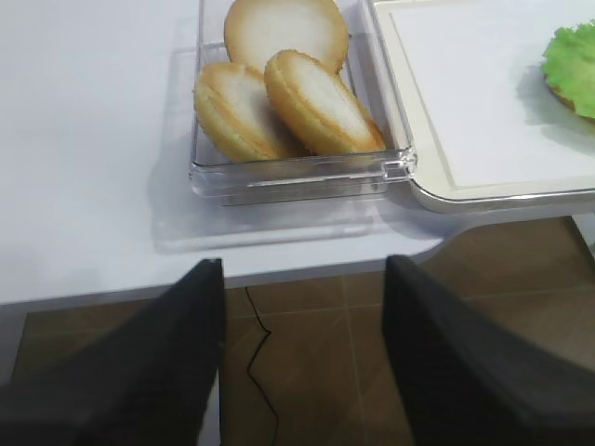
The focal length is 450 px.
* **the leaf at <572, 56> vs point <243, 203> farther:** The leaf at <572, 56>
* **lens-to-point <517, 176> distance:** 32.6 cm
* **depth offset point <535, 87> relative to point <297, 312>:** -70.7 cm
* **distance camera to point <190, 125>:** 36.4 cm
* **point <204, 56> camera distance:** 39.5 cm
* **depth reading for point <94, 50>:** 42.6 cm
